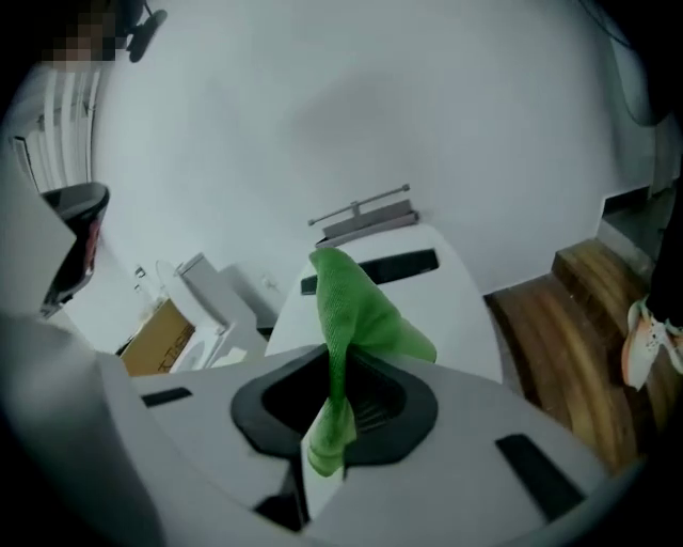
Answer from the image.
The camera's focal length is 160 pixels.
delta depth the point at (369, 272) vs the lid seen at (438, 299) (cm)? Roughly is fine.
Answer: 8cm.
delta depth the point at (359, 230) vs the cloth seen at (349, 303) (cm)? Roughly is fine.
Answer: 31cm.
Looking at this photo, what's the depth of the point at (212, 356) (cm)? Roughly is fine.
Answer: Close to 51cm.
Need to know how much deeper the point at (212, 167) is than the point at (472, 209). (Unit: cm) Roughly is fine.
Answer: by 6cm
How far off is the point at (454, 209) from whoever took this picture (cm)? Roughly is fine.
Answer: Its depth is about 41cm.
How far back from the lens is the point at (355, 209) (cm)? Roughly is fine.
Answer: 40cm from the camera.
